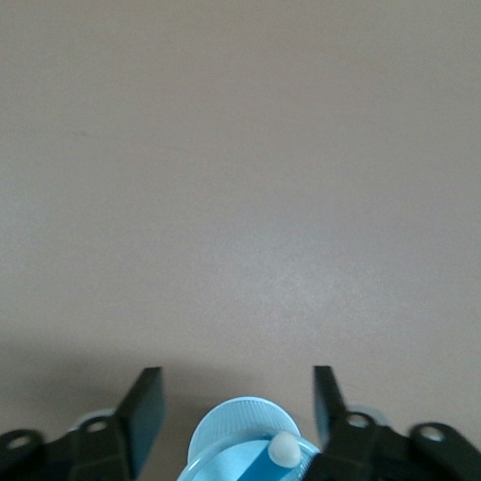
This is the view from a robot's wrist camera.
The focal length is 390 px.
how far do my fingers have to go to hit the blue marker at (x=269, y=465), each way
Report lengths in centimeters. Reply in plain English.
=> 1.3 centimetres right, 3.0 centimetres down and 1.2 centimetres back from the fingertips.
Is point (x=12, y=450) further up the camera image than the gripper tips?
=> No.
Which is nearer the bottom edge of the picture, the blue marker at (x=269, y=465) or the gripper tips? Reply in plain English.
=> The blue marker at (x=269, y=465) is closer to the bottom edge than the gripper tips.
